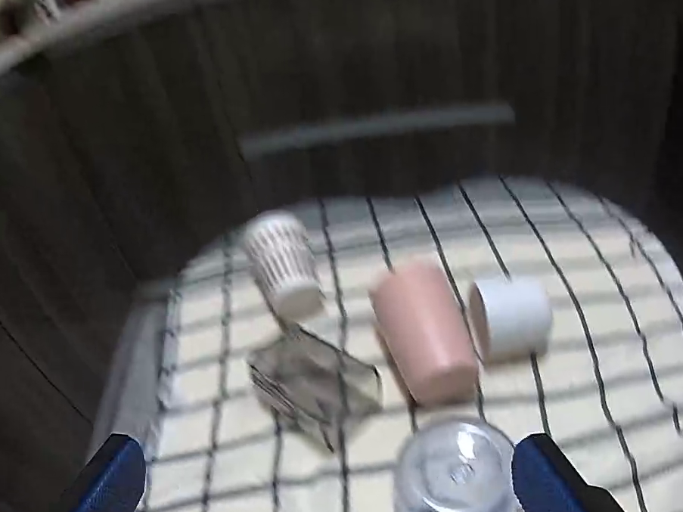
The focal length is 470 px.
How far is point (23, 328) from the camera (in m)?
0.711
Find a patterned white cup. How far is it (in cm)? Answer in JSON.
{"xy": [282, 265], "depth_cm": 45.4}
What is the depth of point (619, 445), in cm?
31.5
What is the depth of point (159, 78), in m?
0.803
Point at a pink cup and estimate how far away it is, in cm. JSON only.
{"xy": [422, 331], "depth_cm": 36.2}
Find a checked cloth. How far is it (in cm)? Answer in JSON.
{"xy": [635, 371], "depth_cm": 35.7}
